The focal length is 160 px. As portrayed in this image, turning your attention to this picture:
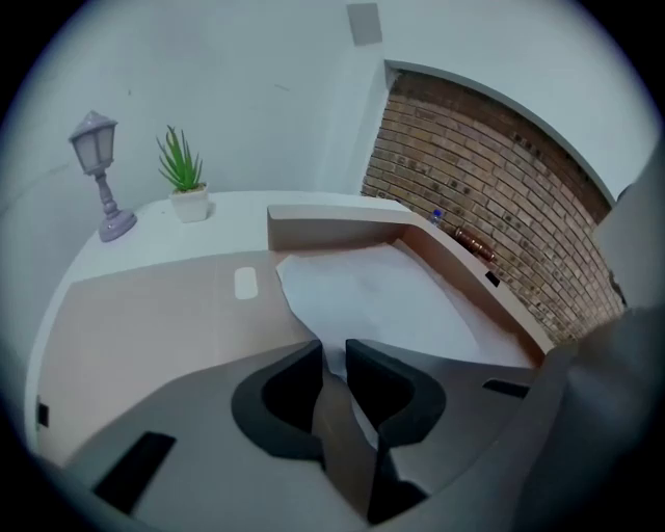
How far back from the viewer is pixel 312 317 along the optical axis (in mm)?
119

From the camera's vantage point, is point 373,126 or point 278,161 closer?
point 278,161

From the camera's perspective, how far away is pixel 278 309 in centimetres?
12.0

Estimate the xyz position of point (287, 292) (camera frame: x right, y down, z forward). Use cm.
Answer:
(-4.1, 2.5, 13.3)

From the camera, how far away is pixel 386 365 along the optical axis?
0.205ft

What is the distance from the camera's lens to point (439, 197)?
72.4 cm

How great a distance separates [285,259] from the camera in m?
0.16

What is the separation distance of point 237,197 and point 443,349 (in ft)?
1.24

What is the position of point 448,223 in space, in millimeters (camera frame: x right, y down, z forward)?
(643, -226, 755)

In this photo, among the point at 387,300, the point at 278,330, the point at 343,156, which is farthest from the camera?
the point at 343,156

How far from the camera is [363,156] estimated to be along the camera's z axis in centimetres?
76.6

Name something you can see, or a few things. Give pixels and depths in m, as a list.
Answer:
- small white label [246, 284]: 0.129 m

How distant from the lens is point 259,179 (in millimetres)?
519

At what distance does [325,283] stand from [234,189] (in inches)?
21.16

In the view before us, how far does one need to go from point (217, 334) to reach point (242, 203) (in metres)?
0.24

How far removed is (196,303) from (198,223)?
0.14 metres

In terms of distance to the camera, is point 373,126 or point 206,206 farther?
point 373,126

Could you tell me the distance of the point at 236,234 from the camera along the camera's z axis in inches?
7.03
